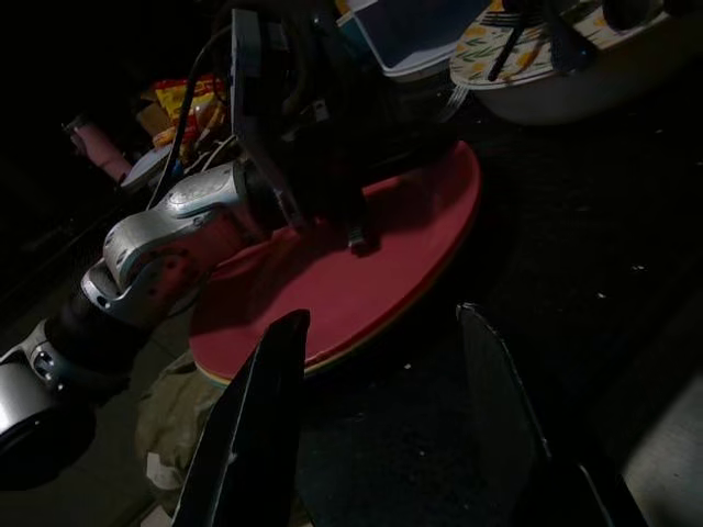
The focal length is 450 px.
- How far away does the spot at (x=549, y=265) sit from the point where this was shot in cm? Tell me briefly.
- The camera sees the spot at (x=549, y=265) at a depth of 19.5 centimetres.
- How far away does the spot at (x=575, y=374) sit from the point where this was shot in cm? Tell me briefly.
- The camera sees the spot at (x=575, y=374) at a depth of 15.5 centimetres.
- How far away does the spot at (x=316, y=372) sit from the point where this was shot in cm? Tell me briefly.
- The camera sees the spot at (x=316, y=372) at a depth of 20.5 centimetres.
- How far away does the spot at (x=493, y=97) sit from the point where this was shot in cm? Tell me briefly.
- The camera sees the spot at (x=493, y=97) at a depth of 25.7 centimetres.
